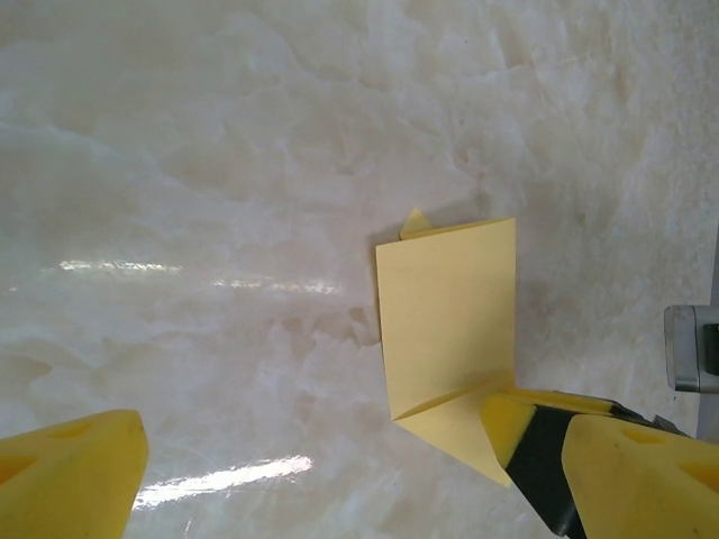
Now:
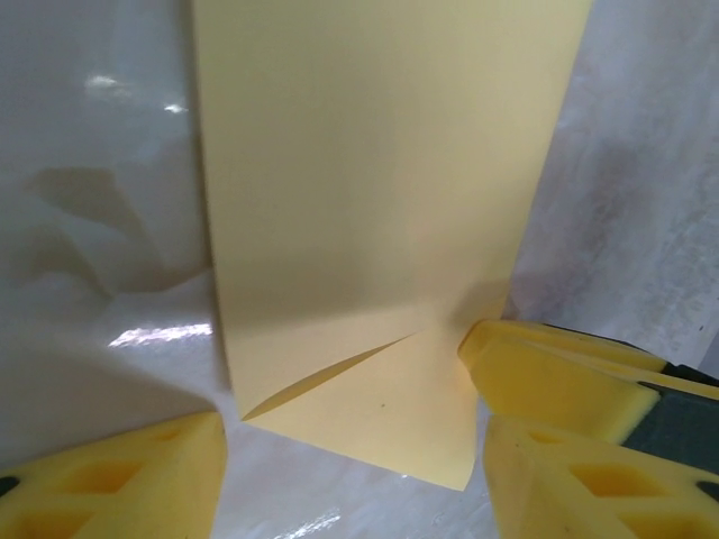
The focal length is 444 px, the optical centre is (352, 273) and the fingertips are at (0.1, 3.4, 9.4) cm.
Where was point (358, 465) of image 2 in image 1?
[439, 448]
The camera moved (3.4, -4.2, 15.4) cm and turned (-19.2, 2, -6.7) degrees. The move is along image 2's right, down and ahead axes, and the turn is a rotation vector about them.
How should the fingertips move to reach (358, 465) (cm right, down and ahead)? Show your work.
Match in image 1: (439, 448)
Lens distortion: small
With the camera's turn undone = (439, 448) rotated by (19.2, -2, 6.7) degrees = (406, 298)
Shift in y = 298 - 465 = -167 px
Pixels from centre = 298 - 273 = 25 px
Depth = (focal length × move down - pixels from centre × move ahead) / shift = (444 × (-4.2) - 25 × 15.4) / (-167) = (-1864.8 - 385) / (-167) = -2249.8 / (-167) = 13.5 cm
Right of the camera = (x - centre x) × depth / focal length = (358 - 352) × 13.5 / 444 = 0.2 cm
Down from the camera = (y - centre y) × depth / focal length = (465 - 273) × 13.5 / 444 = 5.8 cm
Offset = (right, down, depth) - fingertips = (0.2, 5.8, 13.5) - (0.1, 3.4, 9.4) = (0.1, 2.4, 4.1) cm
If I closed now, would that point be between the fingertips? no
